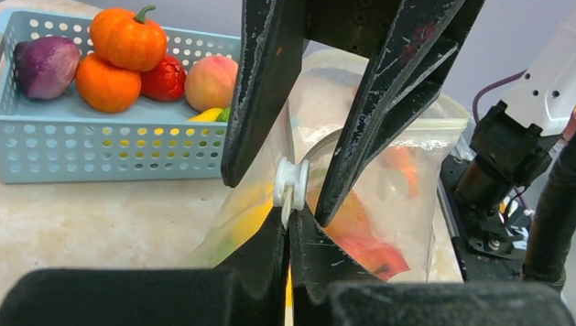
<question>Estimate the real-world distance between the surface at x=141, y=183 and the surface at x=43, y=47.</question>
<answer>About 180 millimeters</answer>
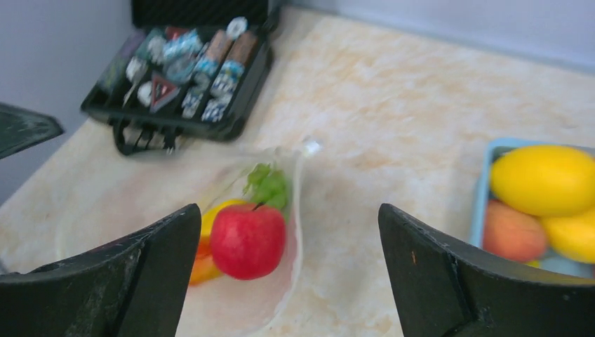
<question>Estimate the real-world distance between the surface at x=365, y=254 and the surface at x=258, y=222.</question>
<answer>About 156 millimeters</answer>
